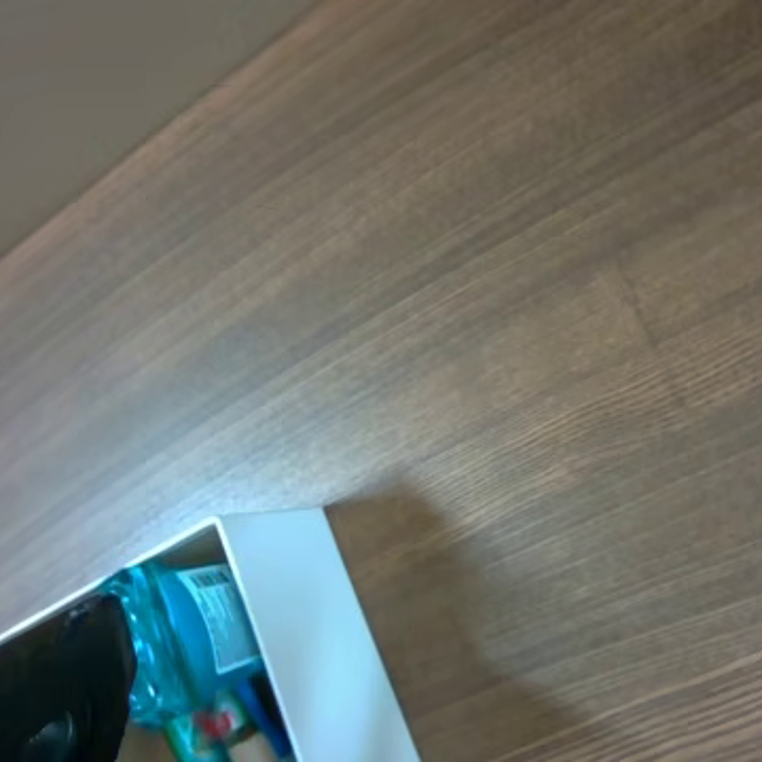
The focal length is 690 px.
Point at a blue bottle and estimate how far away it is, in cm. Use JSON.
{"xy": [195, 646], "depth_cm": 34.0}
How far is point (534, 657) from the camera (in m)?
0.385
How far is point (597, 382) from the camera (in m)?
0.393
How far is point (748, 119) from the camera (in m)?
0.383
